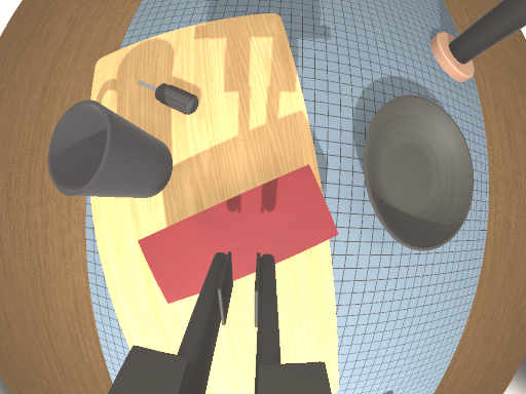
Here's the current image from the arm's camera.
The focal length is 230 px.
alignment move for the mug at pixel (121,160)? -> Left by 0.085 metres, up by 0.059 metres
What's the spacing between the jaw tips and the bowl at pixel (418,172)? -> 0.232 metres
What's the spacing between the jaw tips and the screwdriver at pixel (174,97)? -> 0.184 metres
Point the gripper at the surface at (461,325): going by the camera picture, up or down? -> Down
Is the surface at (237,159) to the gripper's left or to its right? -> Left
